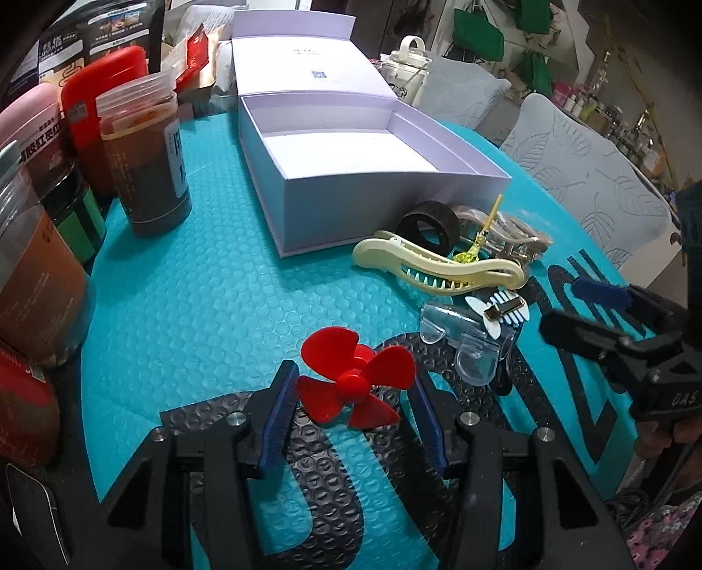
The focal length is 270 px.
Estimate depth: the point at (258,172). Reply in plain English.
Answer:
About 18.9 centimetres from the camera.
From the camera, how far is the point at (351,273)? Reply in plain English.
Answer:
Close to 17.3 centimetres.
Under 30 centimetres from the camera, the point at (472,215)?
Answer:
Yes
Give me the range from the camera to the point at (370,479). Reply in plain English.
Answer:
10.4 centimetres, roughly.
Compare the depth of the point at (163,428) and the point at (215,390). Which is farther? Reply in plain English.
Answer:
the point at (215,390)
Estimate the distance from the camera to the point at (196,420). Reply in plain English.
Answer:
Approximately 10.4 centimetres.
